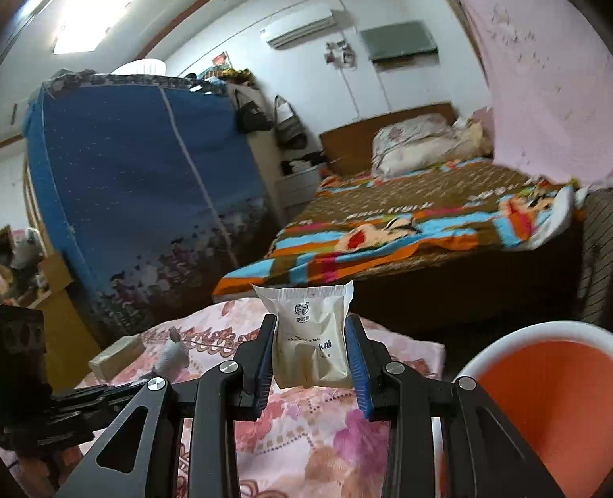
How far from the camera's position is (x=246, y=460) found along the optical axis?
127 millimetres

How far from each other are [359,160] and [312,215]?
1.28 m

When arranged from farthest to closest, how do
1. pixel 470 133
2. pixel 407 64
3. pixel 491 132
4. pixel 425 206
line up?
pixel 407 64 > pixel 470 133 > pixel 491 132 > pixel 425 206

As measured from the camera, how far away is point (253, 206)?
5.682ft

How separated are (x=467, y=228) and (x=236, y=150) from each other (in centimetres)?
162.1

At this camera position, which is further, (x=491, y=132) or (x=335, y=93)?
(x=335, y=93)

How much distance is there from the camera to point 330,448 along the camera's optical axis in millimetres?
126

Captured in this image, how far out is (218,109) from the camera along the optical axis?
1531 mm

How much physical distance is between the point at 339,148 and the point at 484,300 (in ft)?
7.04

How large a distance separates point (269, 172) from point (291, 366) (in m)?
2.21

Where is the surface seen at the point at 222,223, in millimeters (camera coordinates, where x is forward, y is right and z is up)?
(1381, -492, 155)

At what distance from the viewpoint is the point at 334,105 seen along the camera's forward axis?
7.220ft

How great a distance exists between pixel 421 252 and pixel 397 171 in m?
1.33

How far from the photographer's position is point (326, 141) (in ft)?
7.62

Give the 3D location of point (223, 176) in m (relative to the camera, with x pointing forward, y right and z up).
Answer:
(1.472, -0.537, 0.470)

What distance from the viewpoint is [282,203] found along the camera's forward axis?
7.429 feet

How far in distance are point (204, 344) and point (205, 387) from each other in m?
0.27

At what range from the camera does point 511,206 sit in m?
0.57

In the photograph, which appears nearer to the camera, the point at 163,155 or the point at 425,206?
the point at 425,206

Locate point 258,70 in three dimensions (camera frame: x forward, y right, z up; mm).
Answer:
(2200, -549, 2041)

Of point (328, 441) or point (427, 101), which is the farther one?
point (427, 101)

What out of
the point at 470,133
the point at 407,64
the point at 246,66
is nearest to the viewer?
the point at 470,133

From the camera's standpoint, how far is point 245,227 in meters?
1.59
